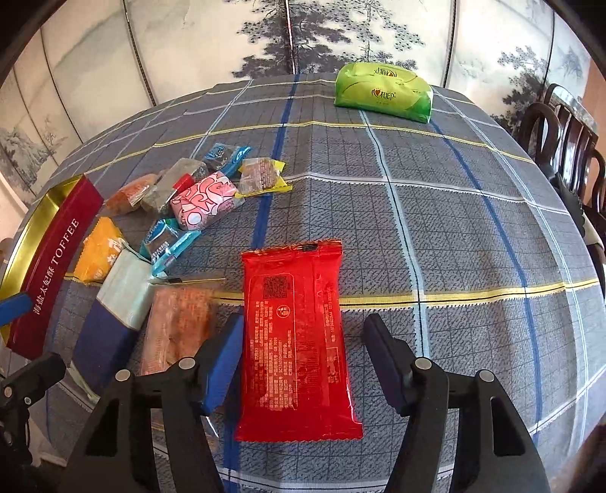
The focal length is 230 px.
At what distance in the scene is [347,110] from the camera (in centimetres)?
27.1

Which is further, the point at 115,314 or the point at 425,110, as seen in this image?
the point at 425,110

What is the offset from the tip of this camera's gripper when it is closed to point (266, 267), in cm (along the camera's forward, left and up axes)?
(0.2, 2.2, 3.0)

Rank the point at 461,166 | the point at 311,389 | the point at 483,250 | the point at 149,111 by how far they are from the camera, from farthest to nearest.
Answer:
the point at 149,111
the point at 461,166
the point at 483,250
the point at 311,389

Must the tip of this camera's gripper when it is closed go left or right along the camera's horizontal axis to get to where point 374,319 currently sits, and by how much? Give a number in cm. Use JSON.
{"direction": "right", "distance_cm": 3.2}

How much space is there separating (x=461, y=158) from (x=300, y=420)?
29.2 cm

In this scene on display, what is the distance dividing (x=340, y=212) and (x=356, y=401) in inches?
5.03

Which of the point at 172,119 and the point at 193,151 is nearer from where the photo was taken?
the point at 193,151

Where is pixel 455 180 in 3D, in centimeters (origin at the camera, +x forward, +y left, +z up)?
(18.8, -15.1, 7.7)

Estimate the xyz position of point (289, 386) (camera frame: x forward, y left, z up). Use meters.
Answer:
(0.098, 0.007, -0.061)

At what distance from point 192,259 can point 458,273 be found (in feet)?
0.621

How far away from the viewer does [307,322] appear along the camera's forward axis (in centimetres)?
11.3

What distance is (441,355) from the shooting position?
110 mm

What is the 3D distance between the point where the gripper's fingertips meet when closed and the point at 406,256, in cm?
8.0

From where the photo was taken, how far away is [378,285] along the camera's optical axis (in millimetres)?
137

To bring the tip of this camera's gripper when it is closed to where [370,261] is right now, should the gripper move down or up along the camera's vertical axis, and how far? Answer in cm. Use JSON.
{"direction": "up", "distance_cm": 3.4}

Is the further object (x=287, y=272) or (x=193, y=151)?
(x=193, y=151)

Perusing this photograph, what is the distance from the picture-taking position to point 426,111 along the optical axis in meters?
0.234

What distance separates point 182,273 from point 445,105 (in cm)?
48.7

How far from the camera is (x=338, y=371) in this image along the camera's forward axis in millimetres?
100

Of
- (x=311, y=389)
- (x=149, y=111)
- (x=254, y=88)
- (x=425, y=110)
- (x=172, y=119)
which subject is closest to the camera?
(x=311, y=389)

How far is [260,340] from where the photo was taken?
111 millimetres

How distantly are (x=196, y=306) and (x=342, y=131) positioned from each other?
23.4 centimetres

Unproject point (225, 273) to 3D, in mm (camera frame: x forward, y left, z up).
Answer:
(148, 52, -11)

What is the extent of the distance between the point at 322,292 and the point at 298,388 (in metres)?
0.051

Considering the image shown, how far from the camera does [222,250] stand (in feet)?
0.519

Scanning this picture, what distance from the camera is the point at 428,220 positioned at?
0.532 ft
